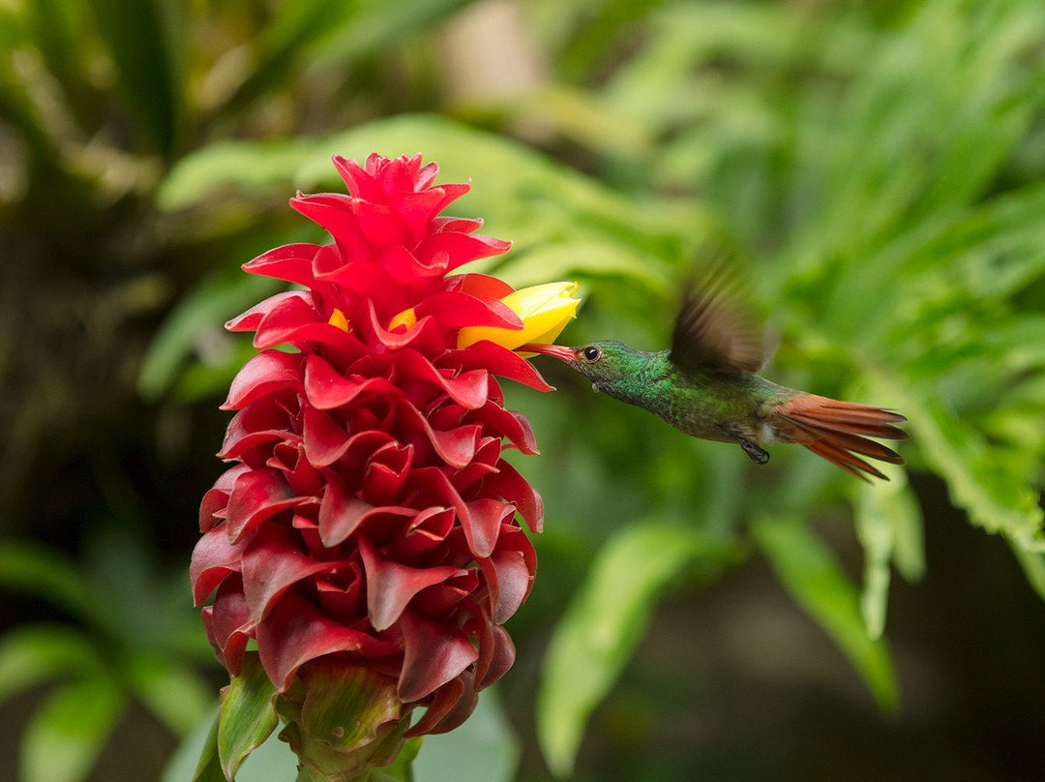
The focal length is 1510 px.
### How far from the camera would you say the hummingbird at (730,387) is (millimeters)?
Approx. 402 mm

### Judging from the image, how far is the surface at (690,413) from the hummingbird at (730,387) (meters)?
Approx. 0.014 m

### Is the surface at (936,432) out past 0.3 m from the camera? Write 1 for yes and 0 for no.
1

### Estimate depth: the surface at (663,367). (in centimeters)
Approx. 39.4 cm

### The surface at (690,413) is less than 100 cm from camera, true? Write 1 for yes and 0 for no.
1

